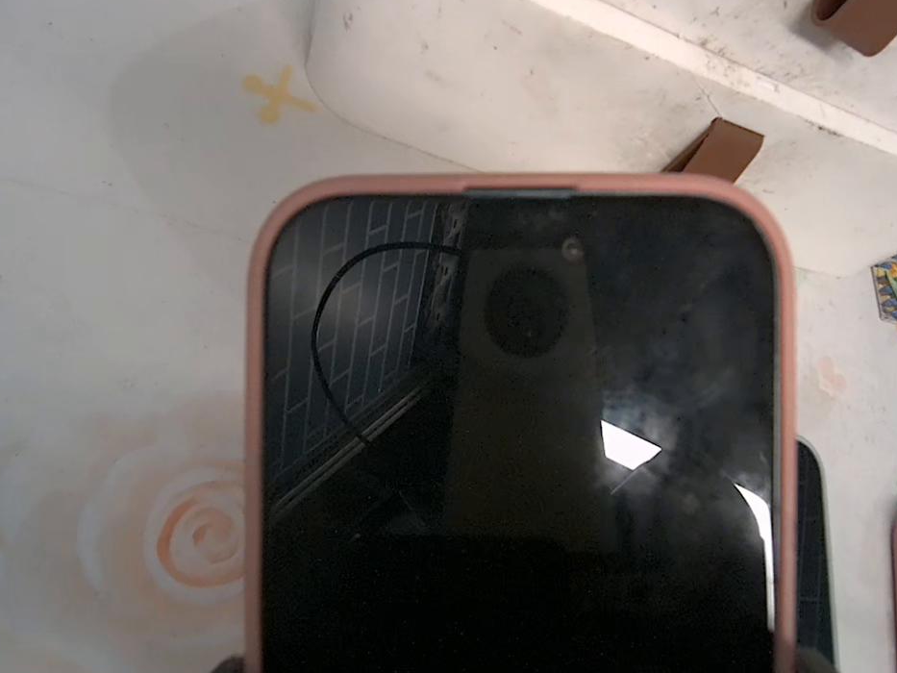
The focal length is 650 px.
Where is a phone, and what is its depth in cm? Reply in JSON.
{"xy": [522, 452], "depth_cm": 8.3}
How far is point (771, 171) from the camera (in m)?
0.234
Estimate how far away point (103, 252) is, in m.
0.181
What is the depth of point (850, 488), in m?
0.268
